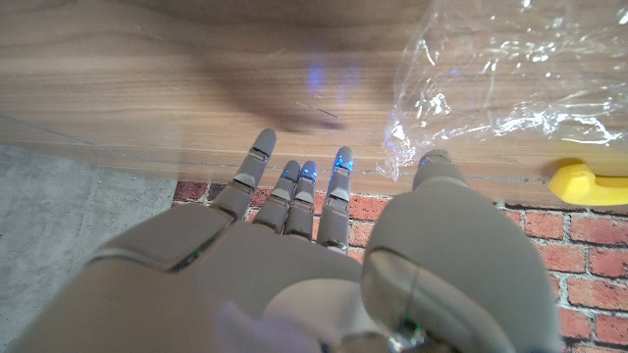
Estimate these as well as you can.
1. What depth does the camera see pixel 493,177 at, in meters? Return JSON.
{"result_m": 0.322}
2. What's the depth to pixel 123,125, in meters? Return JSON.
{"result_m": 0.235}
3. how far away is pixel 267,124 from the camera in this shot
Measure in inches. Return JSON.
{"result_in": 7.9}
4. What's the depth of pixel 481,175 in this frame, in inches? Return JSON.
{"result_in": 12.3}
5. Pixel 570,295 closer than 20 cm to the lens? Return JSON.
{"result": false}
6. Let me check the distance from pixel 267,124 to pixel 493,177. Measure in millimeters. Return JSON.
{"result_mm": 331}
